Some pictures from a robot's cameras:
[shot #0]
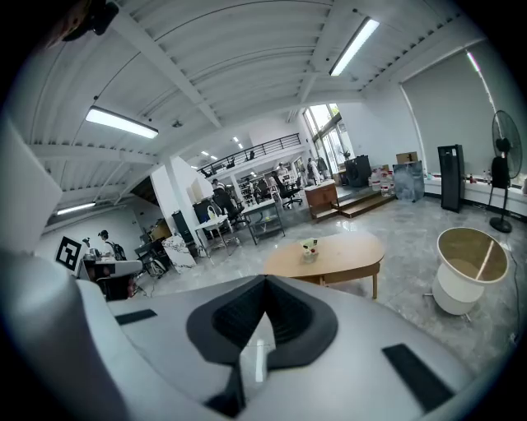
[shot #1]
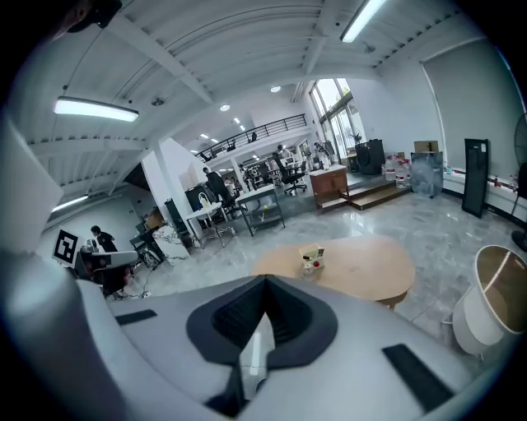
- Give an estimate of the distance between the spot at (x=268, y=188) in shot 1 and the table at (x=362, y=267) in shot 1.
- Approximately 184 cm.
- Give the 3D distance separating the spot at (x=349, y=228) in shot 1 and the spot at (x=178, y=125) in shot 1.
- Approximately 359 cm.
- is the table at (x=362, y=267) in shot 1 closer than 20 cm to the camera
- No.
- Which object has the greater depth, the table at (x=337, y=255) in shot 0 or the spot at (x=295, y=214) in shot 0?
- The spot at (x=295, y=214) in shot 0.
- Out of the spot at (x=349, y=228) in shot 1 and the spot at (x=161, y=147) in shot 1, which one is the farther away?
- The spot at (x=161, y=147) in shot 1.
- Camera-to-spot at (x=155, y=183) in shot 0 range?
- Approximately 280 cm.
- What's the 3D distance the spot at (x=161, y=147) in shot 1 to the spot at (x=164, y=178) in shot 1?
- Approximately 74 cm.
